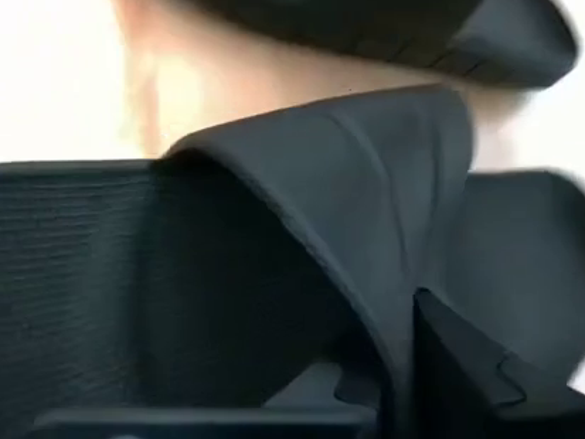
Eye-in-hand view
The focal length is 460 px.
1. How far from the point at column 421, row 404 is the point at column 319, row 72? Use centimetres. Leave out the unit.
14.0
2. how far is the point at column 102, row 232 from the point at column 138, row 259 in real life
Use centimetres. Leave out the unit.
1.1
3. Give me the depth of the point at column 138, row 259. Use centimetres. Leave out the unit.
12.2
